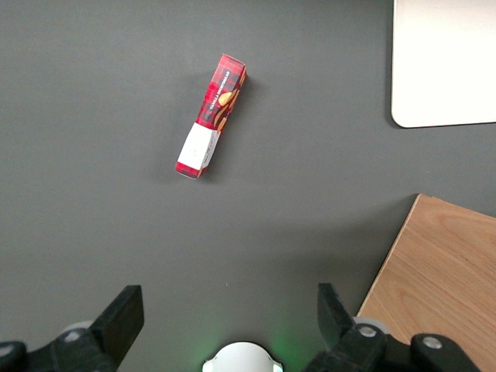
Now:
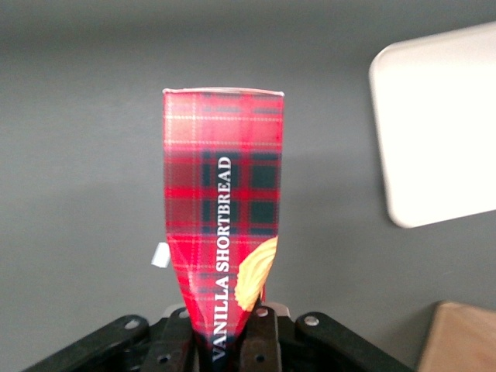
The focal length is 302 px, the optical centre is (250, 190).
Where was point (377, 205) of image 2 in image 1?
[383, 107]
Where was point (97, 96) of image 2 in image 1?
out of view
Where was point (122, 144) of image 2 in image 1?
[200, 29]
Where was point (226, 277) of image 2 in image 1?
out of view
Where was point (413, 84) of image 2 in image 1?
[426, 13]
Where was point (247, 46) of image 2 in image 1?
out of view
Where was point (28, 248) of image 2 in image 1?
[118, 99]
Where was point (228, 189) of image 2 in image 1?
out of view
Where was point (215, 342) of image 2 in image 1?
moved
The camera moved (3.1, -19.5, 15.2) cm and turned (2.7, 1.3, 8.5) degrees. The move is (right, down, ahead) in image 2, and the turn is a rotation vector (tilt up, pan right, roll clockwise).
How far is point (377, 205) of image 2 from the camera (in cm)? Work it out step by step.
Same point in image 1: (383, 107)
Lens distortion: small
Without the rotation = (383, 107) rotated by (-2.7, -1.3, -8.5) degrees = (361, 105)
Shift in y = 105 - 205 = -100 px
Pixels from centre = 105 - 190 = -85 px
Depth = (focal length · move down - pixels from centre · move ahead) / shift = (302 · (-19.5) - (-85) · 15.2) / (-100) = (-5889 - (-1292)) / (-100) = -4597 / (-100) = 46.0 cm
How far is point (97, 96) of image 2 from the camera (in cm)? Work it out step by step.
Same point in image 1: out of view, so can't triangulate
Depth ≈ 41.3 cm
